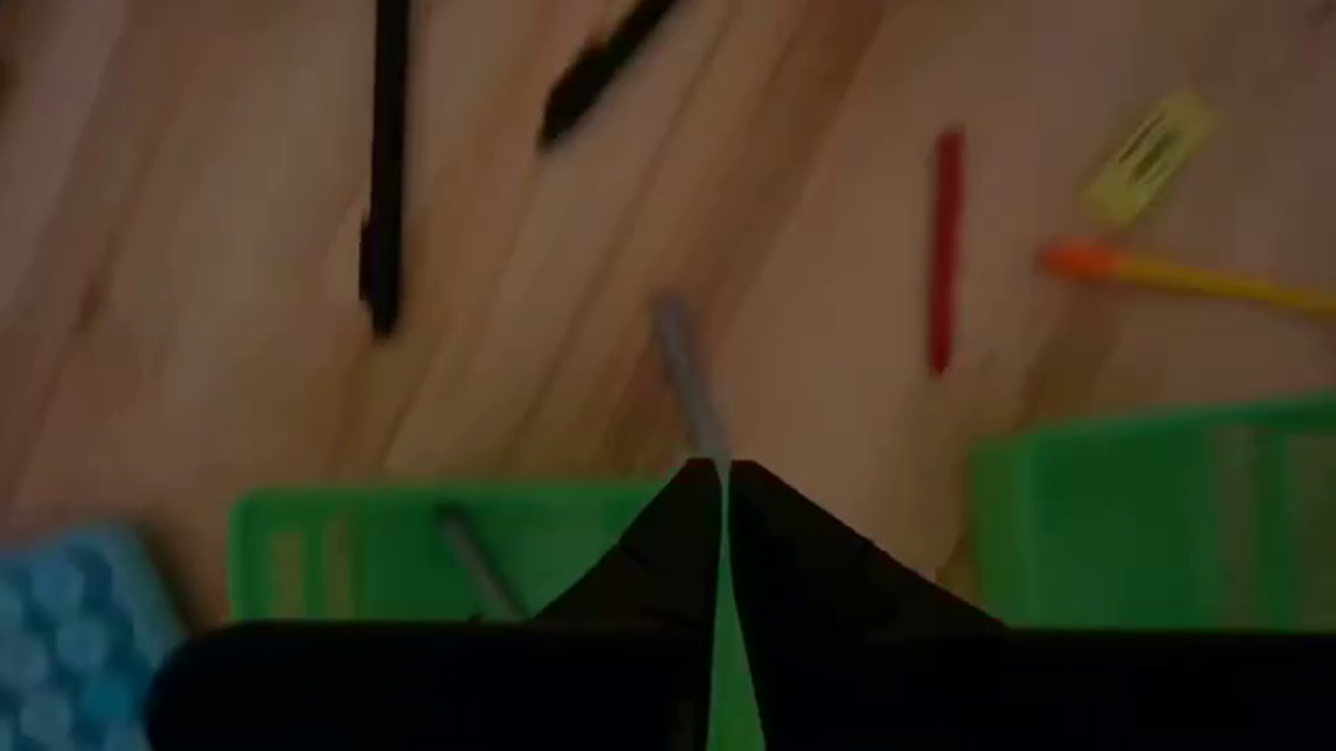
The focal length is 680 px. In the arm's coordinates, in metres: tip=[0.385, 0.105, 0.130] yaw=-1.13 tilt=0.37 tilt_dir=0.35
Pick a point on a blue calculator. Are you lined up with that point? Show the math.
Blue calculator: pixel (74, 631)
Where the gripper would land: (689, 442)
Gap right in the image ≈ -0.199 m
Gap up in the image ≈ -0.058 m
Image right, in the arm's axes = (cos(yaw), sin(yaw)) = (cos(-1.13), sin(-1.13)) = (0.427, -0.904)
Image up, in the arm's axes = (-sin(yaw), cos(yaw)) = (0.904, 0.427)
Move = gap right * image right + gap up * image up = -0.199 * (0.427, -0.904) + (-0.058) * (0.904, 0.427) = (-0.137, 0.155) m
Target = tip + move = (0.385, 0.105) + (-0.137, 0.155) = (0.248, 0.260) m
Length of the move = sqrt((-0.137)^2 + 0.155^2) = 0.207 m
Lined up (within 0.02 m)? 0.207 >= 0.02, so no
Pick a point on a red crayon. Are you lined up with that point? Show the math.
Red crayon: pixel (946, 247)
Where the gripper would land: (689, 442)
Gap right in the image ≈ 0.094 m
Gap up in the image ≈ 0.071 m
Image right, in the arm's axes = (cos(yaw), sin(yaw)) = (cos(-1.13), sin(-1.13)) = (0.427, -0.904)
Image up, in the arm's axes = (-sin(yaw), cos(yaw)) = (0.904, 0.427)
Move = gap right * image right + gap up * image up = 0.094 * (0.427, -0.904) + 0.071 * (0.904, 0.427) = (0.104, -0.055) m
Target = tip + move = (0.385, 0.105) + (0.104, -0.055) = (0.489, 0.050) m
Length of the move = sqrt(0.104^2 + (-0.055)^2) = 0.118 m
Lined up (within 0.02 m)? 0.118 >= 0.02, so no
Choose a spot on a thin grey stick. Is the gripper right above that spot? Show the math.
Thin grey stick: pixel (685, 382)
Where the gripper would land: (689, 442)
Gap right in the image ≈ -0.001 m
Gap up in the image ≈ 0.021 m
Image right, in the arm's axes = (cos(yaw), sin(yaw)) = (cos(-1.13), sin(-1.13)) = (0.427, -0.904)
Image up, in the arm's axes = (-sin(yaw), cos(yaw)) = (0.904, 0.427)
Move = gap right * image right + gap up * image up = -0.001 * (0.427, -0.904) + 0.021 * (0.904, 0.427) = (0.019, 0.010) m
Target = tip + move = (0.385, 0.105) + (0.019, 0.010) = (0.404, 0.115) m
Length of the move = sqrt(0.019^2 + 0.010^2) = 0.021 m
Lined up (within 0.02 m)? 0.021 >= 0.02, so no
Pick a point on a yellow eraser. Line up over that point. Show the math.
Yellow eraser: pixel (1147, 155)
Where the gripper would land: (689, 442)
Gap right in the image ≈ 0.169 m
Gap up in the image ≈ 0.104 m
Image right, in the arm's axes = (cos(yaw), sin(yaw)) = (cos(-1.13), sin(-1.13)) = (0.427, -0.904)
Image up, in the arm's axes = (-sin(yaw), cos(yaw)) = (0.904, 0.427)
Move = gap right * image right + gap up * image up = 0.169 * (0.427, -0.904) + 0.104 * (0.904, 0.427) = (0.166, -0.108) m
Target = tip + move = (0.385, 0.105) + (0.166, -0.108) = (0.551, -0.003) m
Length of the move = sqrt(0.166^2 + (-0.108)^2) = 0.198 m
Lined up already (within 0.02 m)? 0.198 >= 0.02, so no
